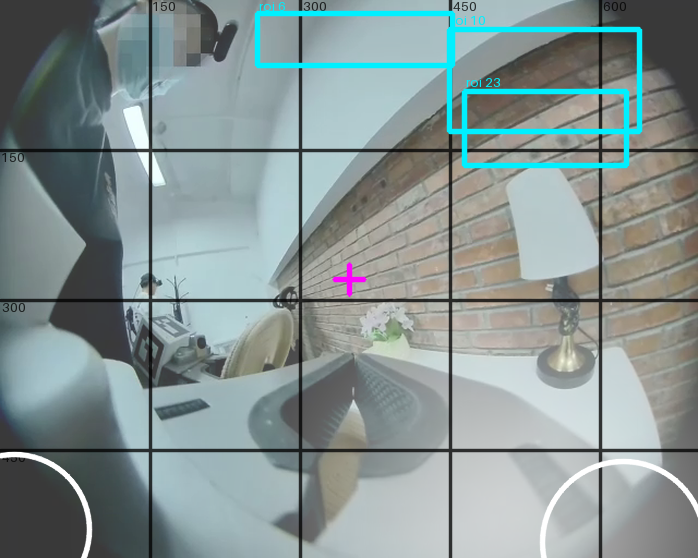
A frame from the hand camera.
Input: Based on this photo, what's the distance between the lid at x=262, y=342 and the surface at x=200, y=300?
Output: 2921 mm
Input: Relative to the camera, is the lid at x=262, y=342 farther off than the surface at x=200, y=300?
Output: no
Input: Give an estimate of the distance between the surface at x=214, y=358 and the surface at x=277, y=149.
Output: 1743 mm
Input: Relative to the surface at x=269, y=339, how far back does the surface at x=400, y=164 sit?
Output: 261 mm
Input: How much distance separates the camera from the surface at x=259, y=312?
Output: 2544 mm
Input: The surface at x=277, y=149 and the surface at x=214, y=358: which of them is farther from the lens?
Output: the surface at x=277, y=149
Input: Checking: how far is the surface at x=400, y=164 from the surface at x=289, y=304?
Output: 1342 mm
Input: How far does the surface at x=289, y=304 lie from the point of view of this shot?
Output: 1418 mm
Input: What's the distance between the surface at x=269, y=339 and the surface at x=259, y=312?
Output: 2760 mm
